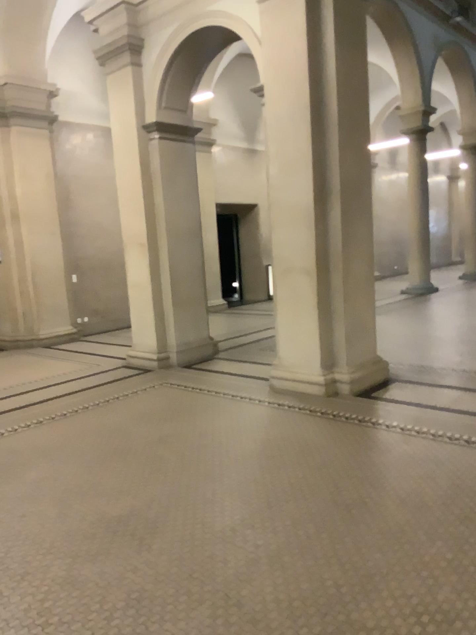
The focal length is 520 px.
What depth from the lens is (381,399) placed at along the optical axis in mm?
4879

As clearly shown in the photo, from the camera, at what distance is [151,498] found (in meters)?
3.25

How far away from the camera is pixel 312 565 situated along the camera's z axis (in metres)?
2.48

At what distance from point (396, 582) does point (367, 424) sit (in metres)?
2.09

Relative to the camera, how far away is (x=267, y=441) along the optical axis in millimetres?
4082

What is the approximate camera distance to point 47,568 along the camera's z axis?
2605 millimetres

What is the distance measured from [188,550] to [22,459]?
1952mm

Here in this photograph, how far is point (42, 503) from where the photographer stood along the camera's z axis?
3.29 metres

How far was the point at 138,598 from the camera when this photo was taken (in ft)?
7.64

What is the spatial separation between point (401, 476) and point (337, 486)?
44 cm

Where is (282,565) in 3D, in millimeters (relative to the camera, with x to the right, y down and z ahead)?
(220, 1229, 2494)

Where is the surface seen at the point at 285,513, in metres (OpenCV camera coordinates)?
(0.28, 1.17, 2.97)

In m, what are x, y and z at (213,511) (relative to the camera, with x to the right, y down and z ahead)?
(-0.14, 1.18, 3.05)

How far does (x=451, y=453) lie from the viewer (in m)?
3.63

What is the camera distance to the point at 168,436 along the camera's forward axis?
4.31 m
